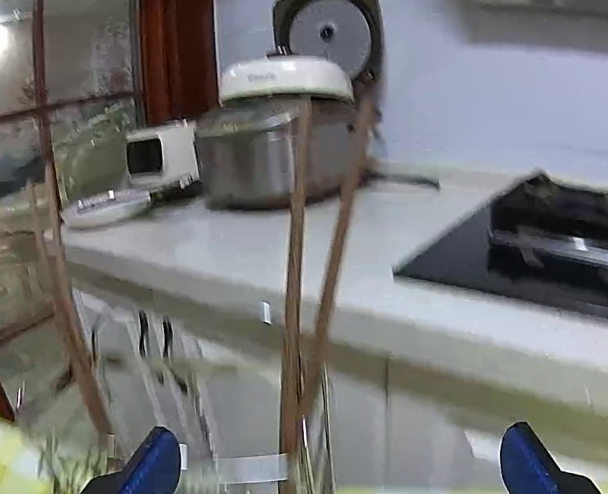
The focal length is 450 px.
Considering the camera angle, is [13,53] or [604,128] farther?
[13,53]

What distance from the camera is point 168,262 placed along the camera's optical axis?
559 millimetres

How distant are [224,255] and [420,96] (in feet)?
1.921

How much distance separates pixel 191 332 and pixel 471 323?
0.401 metres

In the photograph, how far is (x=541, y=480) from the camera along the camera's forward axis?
7.6cm

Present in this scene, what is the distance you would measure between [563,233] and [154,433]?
19.91 inches

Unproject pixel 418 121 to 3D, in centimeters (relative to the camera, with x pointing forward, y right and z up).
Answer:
(91.5, 23.8, 27.5)

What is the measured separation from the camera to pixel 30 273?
0.984 m

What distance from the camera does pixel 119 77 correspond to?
1.116 meters

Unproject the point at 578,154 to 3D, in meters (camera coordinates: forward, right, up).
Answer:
(0.729, 0.514, 0.195)

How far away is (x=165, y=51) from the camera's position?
1.168 m

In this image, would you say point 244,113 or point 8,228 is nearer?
point 244,113

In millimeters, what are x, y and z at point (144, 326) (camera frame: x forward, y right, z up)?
(677, -256, -119)

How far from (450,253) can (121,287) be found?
516mm

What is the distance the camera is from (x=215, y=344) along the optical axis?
22.91 inches

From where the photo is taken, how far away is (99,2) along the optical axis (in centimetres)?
100.4

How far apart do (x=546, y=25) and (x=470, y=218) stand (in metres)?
0.453

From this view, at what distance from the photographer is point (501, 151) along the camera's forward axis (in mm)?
825

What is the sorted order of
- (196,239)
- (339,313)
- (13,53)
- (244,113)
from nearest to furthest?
(339,313), (196,239), (244,113), (13,53)

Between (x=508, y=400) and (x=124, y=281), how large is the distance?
0.585 m

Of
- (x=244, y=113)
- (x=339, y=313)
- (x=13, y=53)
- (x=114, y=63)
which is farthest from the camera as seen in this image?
(x=114, y=63)

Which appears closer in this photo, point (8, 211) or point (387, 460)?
point (387, 460)

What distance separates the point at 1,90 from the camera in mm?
838
